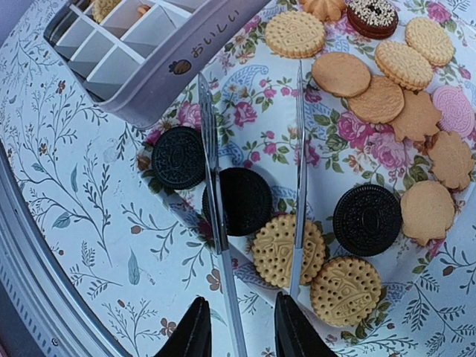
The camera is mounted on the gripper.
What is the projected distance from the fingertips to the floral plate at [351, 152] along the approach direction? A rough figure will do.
roughly 9 cm
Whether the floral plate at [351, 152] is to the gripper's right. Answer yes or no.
yes
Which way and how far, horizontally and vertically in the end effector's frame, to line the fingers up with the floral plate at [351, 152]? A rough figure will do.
right 8 cm, up 3 cm
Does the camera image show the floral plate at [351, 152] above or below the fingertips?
above
